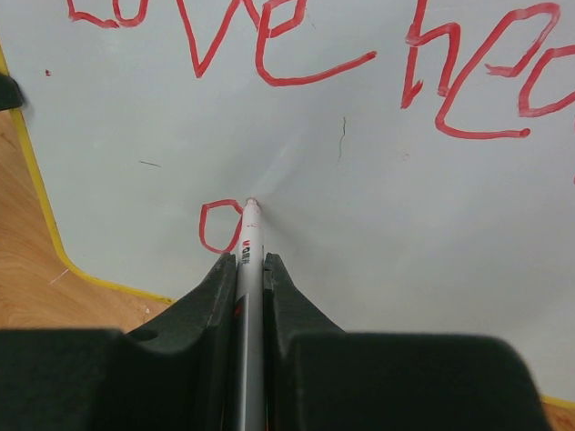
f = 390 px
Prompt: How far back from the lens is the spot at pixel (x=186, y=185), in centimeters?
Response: It's roughly 18.8 centimeters from the lens.

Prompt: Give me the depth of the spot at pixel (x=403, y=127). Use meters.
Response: It's roughly 0.151 meters from the lens.

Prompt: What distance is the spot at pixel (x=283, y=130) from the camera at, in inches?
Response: Roughly 6.3 inches from the viewpoint.

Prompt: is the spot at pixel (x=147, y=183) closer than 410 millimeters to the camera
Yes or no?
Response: yes

